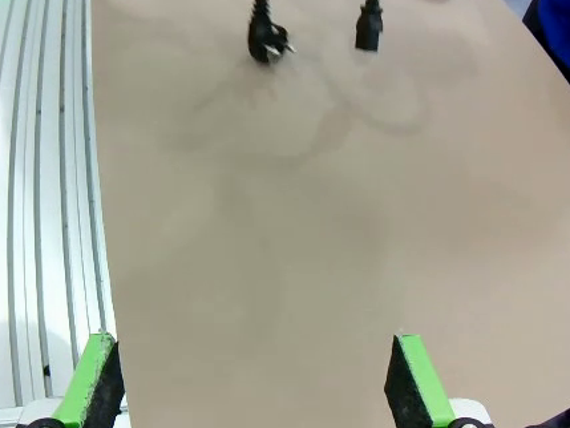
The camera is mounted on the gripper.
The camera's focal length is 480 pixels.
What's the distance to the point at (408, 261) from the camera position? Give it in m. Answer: Roughly 0.359 m
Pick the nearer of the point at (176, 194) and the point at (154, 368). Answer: The point at (154, 368)
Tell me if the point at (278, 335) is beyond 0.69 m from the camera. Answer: No
